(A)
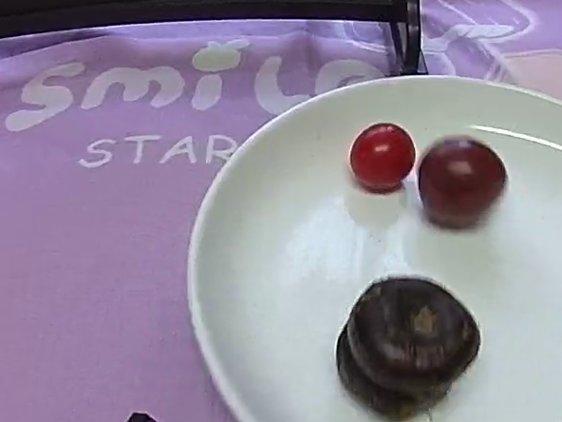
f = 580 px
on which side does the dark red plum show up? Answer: right
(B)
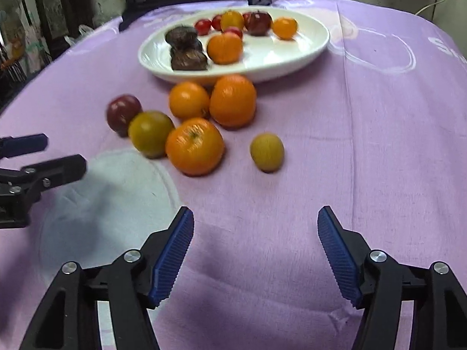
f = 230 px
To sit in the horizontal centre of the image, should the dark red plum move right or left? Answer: right
